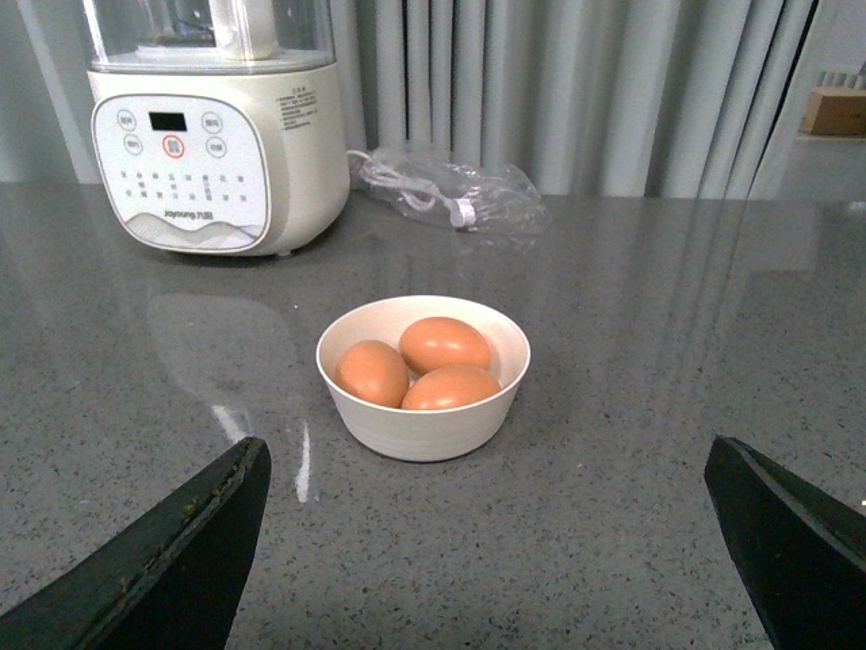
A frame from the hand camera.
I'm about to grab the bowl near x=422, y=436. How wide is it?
10.8 cm.
